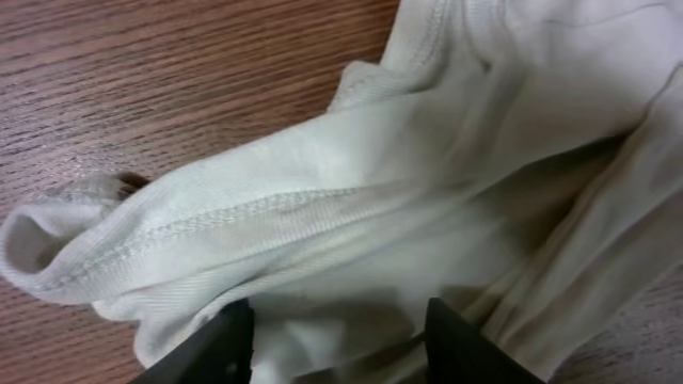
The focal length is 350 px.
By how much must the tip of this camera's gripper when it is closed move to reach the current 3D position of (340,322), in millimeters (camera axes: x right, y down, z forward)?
(0, 7, 13)

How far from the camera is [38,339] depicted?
10.2cm

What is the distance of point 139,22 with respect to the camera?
0.320 feet

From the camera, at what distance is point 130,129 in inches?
3.93

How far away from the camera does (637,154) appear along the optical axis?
0.367 feet

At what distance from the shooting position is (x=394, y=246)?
10.8cm

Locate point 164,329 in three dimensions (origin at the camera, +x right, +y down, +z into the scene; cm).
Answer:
(-5.2, 4.0, 10.1)

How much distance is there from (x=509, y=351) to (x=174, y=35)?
5.73 inches

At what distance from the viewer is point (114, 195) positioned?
9.8 centimetres

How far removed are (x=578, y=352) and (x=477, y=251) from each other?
2.33 inches

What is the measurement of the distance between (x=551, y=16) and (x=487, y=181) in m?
0.056

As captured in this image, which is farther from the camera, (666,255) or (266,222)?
(666,255)

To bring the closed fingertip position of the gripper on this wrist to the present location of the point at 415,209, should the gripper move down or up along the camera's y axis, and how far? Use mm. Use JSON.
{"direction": "up", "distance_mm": 29}

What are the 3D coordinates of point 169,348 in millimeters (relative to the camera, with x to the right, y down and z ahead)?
(-51, 46, 102)

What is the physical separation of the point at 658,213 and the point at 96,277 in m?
0.178

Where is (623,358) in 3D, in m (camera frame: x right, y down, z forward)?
(0.105, 0.062, 0.128)

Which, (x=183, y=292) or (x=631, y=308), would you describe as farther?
(x=631, y=308)

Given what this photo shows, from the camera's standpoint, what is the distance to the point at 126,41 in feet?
0.320

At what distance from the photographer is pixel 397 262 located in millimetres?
109

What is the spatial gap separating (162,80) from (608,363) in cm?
18.1

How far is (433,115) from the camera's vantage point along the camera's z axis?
104 millimetres

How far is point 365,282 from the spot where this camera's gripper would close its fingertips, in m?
0.017

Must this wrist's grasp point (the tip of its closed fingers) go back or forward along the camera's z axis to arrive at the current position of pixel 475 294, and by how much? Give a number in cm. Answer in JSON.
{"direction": "forward", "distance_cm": 1.9}

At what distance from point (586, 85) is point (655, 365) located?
4.28 inches
